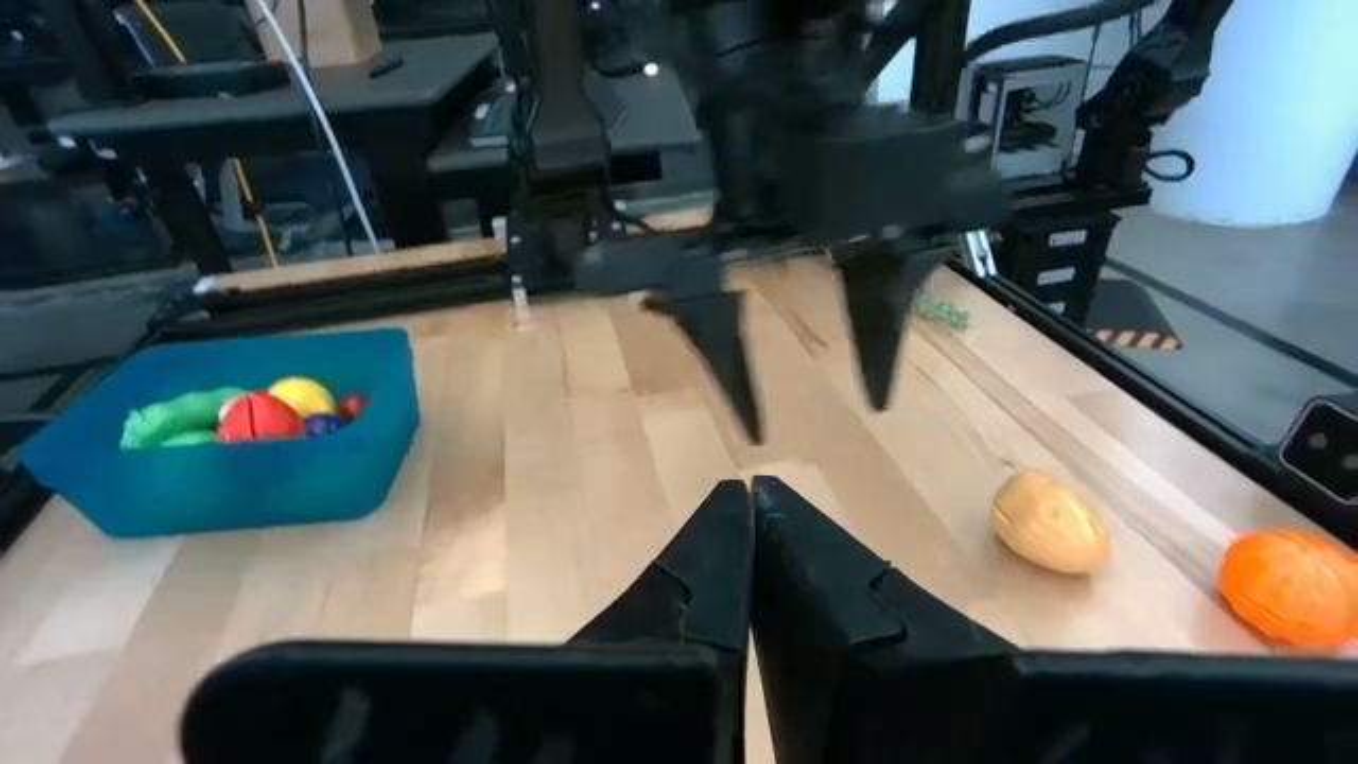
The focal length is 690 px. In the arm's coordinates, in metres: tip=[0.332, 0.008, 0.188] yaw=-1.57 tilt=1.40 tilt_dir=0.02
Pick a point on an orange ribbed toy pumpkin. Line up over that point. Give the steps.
Orange ribbed toy pumpkin: at (1289, 571)
Where the gripper would land: below the image
Error right in the image: about 0.237 m
Error up in the image: about 0.130 m
Image right, in the arm's axes = (cos(yaw), sin(yaw)) = (cos(-1.57), sin(-1.57)) = (0.001, -1.000)
Image up, in the arm's axes = (-sin(yaw), cos(yaw)) = (1.000, 0.001)
Move = error right * image right + error up * image up = 0.237 * (0.001, -1.000) + 0.130 * (1.000, 0.001) = (0.130, -0.237) m
Goal = tip + move = (0.332, 0.008) + (0.130, -0.237) = (0.462, -0.229) m
Distance to move = sqrt(0.130^2 + (-0.237)^2) = 0.270 m
Lined up before the move (within 0.02 m)? 0.270 >= 0.02, so no
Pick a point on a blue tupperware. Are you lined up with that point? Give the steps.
Blue tupperware: at (192, 489)
Where the gripper would land: below the image
Error right in the image: about -0.298 m
Error up in the image: about 0.212 m
Image right, in the arm's axes = (cos(yaw), sin(yaw)) = (cos(-1.57), sin(-1.57)) = (0.001, -1.000)
Image up, in the arm's axes = (-sin(yaw), cos(yaw)) = (1.000, 0.001)
Move = error right * image right + error up * image up = -0.298 * (0.001, -1.000) + 0.212 * (1.000, 0.001) = (0.212, 0.298) m
Goal = tip + move = (0.332, 0.008) + (0.212, 0.298) = (0.544, 0.306) m
Distance to move = sqrt(0.212^2 + 0.298^2) = 0.366 m
Lined up (within 0.02 m)? 0.366 >= 0.02, so no
